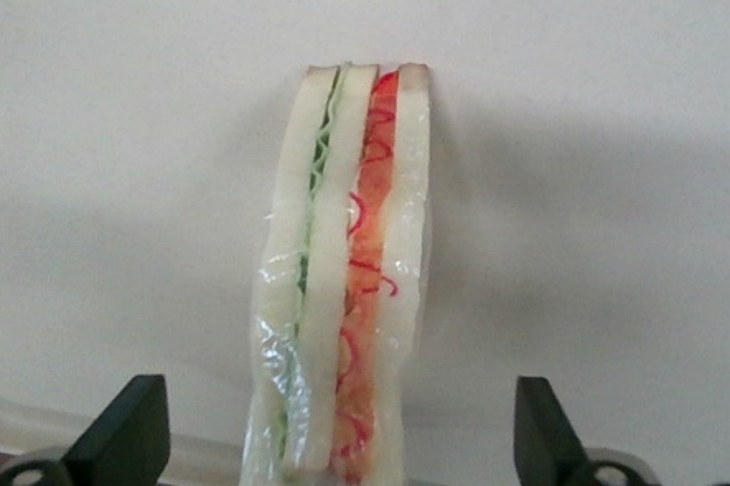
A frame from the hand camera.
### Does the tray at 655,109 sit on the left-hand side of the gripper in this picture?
No

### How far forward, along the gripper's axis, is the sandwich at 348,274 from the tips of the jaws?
~3.7 cm

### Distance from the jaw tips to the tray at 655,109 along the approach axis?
~8.8 cm

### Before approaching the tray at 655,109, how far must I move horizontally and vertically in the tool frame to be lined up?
Right by 11.1 cm and up by 6.7 cm

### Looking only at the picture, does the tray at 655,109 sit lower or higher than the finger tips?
Higher

